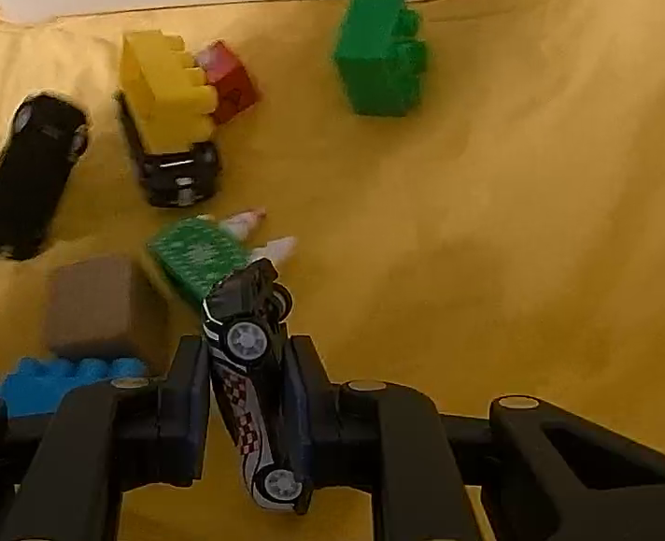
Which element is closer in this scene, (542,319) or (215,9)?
(542,319)

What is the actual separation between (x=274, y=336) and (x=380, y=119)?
130mm

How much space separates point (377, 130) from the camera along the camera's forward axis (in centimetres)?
23.8

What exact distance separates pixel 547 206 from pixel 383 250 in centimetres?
5.3

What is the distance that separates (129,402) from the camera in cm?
9.6

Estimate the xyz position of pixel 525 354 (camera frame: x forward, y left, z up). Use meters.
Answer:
(0.187, -0.053, -0.024)

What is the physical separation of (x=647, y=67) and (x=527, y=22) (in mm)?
49

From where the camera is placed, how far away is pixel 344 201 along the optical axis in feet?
0.749

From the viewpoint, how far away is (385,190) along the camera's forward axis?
0.226 m

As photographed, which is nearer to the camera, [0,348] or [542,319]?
[542,319]

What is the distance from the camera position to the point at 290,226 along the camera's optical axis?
22.8 cm

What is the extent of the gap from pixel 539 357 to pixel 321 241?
0.078 metres

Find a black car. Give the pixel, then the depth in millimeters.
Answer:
(253, 386), 127 millimeters

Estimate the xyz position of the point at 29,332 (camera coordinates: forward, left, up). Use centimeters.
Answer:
(23.4, 10.8, -2.4)

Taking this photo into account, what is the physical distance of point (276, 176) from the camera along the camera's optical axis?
0.789ft

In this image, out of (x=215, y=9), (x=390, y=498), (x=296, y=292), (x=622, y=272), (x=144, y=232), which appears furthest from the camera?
(x=215, y=9)

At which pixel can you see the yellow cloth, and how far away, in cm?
[627, 172], 20.2 cm

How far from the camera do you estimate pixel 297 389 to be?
11.0 cm

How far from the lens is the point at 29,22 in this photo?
12.77 inches
